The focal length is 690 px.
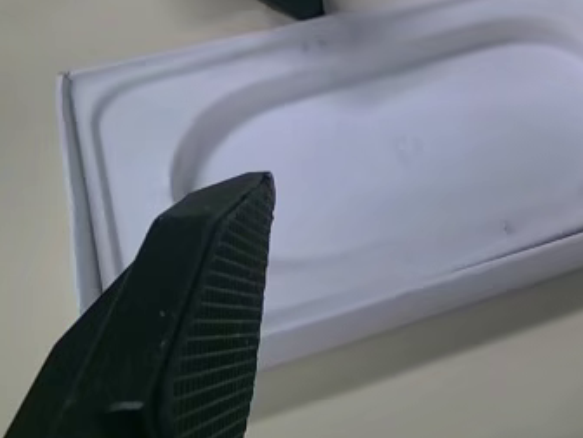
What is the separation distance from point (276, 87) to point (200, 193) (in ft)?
0.40

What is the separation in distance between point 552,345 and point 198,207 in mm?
117

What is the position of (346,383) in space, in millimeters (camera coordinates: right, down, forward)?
(14, 39, 169)

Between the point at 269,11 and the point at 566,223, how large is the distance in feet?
0.42

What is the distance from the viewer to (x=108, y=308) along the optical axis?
0.232 ft

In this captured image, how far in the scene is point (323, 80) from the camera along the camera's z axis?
0.21m

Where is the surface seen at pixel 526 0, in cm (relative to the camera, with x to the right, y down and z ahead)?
(8.0, -7.4, 22.0)

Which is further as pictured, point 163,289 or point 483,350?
point 483,350

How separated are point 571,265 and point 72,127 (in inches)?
5.65

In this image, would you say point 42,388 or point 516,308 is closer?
point 42,388

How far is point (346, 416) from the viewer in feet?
0.54

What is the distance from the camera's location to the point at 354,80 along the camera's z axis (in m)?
0.21

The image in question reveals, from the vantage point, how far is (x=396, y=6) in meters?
0.22

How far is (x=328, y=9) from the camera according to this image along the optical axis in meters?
0.24

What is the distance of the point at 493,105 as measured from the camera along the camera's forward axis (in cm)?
21.1

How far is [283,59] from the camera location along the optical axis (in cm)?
21.1
